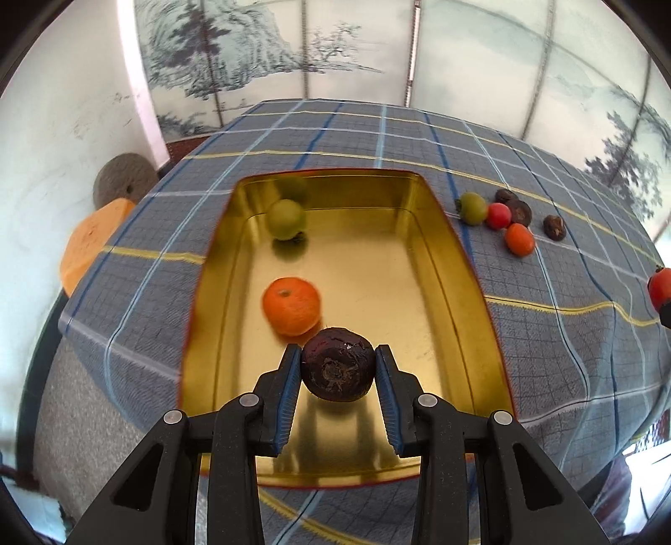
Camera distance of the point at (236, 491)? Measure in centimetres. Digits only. 4.1
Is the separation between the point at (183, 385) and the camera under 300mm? Yes.
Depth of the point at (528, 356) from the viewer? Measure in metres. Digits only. 0.167
